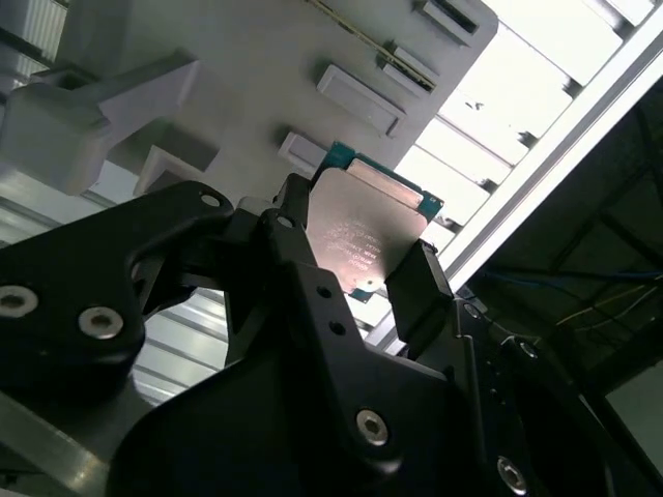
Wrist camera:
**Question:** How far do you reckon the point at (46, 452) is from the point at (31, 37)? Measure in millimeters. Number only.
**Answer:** 287

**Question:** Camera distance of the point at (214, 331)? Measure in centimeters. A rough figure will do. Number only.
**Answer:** 37

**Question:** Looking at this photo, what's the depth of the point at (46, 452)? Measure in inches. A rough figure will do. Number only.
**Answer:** 2

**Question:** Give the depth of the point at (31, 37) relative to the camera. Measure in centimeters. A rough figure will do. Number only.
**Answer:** 25

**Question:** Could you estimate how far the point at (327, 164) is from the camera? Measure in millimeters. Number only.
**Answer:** 133

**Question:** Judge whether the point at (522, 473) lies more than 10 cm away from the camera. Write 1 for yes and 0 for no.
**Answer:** 0

